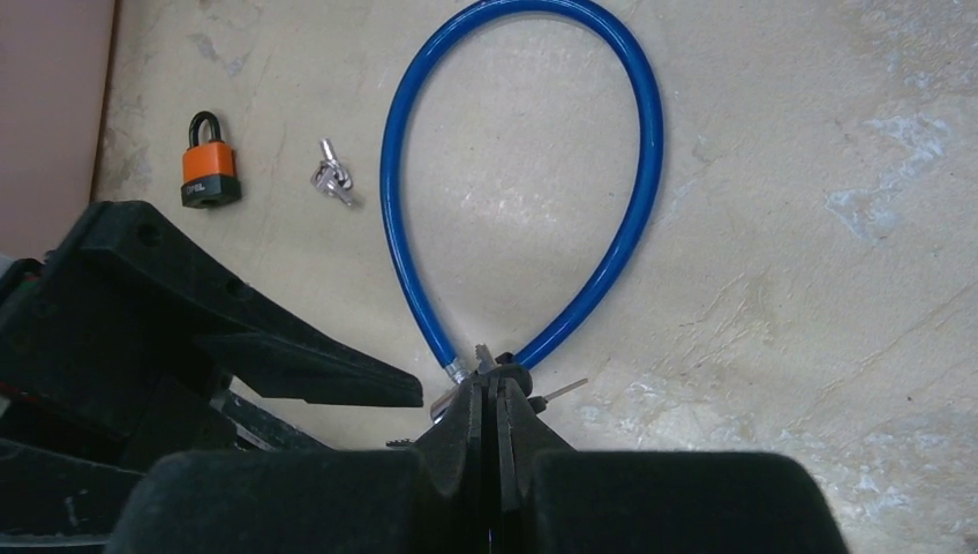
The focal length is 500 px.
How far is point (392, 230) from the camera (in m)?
0.319
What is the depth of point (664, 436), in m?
0.270
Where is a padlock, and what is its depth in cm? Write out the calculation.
Location: (212, 185)
Edge pixels: (199, 112), (213, 207)
Apparent span = √((213 − 199)² + (207 − 112)²) = 96 px
Actual span ≈ 7.6 cm
Depth = focal length × actual span / apparent span = 500 × 7.6 / 96 = 39.6 cm
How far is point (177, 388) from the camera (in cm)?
17.6
